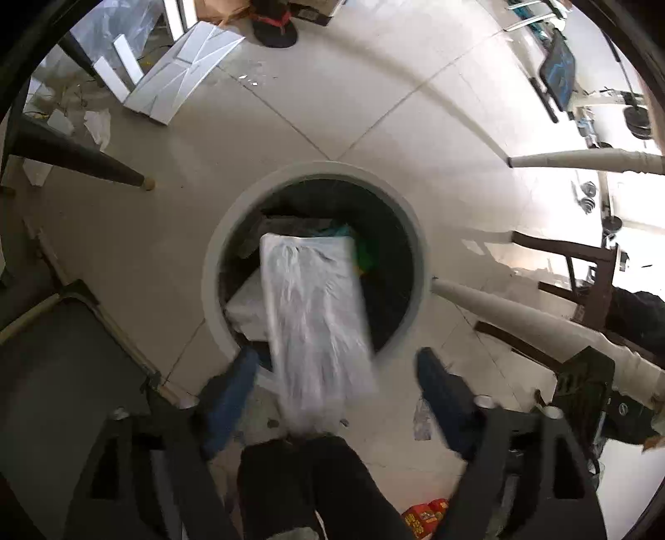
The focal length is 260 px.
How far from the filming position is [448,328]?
698 millimetres

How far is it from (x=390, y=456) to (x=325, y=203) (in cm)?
90.2

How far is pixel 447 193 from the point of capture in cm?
59.1

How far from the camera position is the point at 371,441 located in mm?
705

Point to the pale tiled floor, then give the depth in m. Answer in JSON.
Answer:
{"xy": [374, 104], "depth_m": 0.474}

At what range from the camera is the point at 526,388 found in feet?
3.74

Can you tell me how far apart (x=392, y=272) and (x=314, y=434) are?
40.1 cm

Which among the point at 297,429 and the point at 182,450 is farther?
the point at 297,429

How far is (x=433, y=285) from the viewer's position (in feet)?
2.00

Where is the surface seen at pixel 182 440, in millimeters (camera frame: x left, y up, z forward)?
(52, -54, 63)

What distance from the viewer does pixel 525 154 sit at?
2.281 ft

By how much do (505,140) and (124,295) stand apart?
116.7 centimetres

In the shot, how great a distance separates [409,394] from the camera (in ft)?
2.32

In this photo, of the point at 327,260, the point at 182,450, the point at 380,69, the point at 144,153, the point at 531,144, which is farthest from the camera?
the point at 531,144

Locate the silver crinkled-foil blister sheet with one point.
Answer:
(316, 324)

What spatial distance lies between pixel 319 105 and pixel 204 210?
314mm

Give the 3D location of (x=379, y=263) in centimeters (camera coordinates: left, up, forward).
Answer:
(-6.1, 2.5, 34.2)

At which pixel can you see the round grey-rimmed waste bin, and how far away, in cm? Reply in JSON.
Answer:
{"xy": [216, 258], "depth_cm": 21.0}

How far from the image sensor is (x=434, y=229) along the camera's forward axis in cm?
59.9

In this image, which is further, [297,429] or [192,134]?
[297,429]
